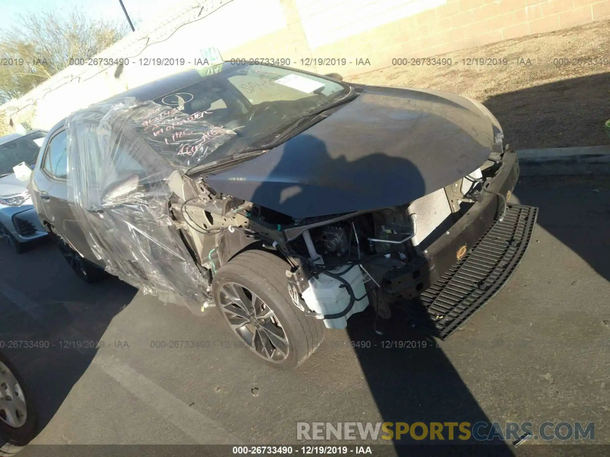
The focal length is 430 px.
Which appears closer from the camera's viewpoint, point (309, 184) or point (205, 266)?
point (309, 184)

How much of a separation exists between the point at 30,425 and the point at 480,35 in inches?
399

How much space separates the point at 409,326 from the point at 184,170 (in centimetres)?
183

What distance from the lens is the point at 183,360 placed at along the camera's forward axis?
3.37 metres

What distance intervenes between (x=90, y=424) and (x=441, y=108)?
333 cm

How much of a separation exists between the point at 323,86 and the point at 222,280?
1995mm

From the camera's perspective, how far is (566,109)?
544cm

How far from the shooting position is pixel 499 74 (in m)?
7.60

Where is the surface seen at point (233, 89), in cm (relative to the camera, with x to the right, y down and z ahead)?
(-61, -119, 368)

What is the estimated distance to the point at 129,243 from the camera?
11.0ft

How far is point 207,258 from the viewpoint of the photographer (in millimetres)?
3148

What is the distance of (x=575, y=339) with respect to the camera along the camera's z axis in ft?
8.48

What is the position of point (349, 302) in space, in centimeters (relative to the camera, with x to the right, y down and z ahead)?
(25, 43, 246)

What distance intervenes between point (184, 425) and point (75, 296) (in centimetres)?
276

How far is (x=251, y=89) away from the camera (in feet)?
12.2

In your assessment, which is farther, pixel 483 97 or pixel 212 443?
pixel 483 97

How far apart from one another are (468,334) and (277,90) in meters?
2.47

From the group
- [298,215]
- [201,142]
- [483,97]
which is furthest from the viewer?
[483,97]

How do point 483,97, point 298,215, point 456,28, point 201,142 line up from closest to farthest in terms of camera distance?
point 298,215, point 201,142, point 483,97, point 456,28

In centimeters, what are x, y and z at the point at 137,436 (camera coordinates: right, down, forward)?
(-110, 136, 281)

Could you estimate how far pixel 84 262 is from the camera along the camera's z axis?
4.73 metres

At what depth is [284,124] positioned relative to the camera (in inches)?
125
